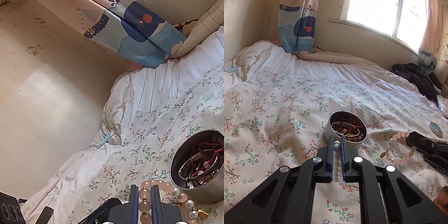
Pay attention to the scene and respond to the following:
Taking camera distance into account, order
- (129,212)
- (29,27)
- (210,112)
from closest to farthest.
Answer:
(129,212), (210,112), (29,27)

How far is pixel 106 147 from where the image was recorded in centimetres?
73.6

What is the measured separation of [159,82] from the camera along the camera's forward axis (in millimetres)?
817

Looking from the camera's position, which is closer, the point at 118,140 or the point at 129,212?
the point at 129,212

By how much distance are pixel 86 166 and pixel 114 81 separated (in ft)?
2.524

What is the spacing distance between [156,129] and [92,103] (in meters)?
0.667

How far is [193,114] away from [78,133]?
0.724 m

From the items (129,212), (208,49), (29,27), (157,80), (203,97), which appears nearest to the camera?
(129,212)

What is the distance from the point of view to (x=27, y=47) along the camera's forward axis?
1160mm

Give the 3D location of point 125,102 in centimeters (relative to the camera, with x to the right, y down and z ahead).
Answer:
(6.1, -4.6, 86.2)

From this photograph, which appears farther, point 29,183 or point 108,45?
point 108,45

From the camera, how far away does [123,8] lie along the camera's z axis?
92.2cm

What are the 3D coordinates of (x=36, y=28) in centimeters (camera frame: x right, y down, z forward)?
(-61.7, -68.0, 127.5)

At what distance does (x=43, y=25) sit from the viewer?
1.313m

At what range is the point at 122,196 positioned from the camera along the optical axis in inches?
16.11

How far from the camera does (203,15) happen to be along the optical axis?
0.795 m

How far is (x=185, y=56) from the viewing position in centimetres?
85.2

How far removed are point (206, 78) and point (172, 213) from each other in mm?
472

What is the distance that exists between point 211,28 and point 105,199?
2.631ft

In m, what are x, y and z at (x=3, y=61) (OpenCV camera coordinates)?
(-0.718, -0.355, 1.035)

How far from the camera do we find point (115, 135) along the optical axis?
0.808 m

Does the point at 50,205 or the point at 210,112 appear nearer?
the point at 210,112

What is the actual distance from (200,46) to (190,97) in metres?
0.393
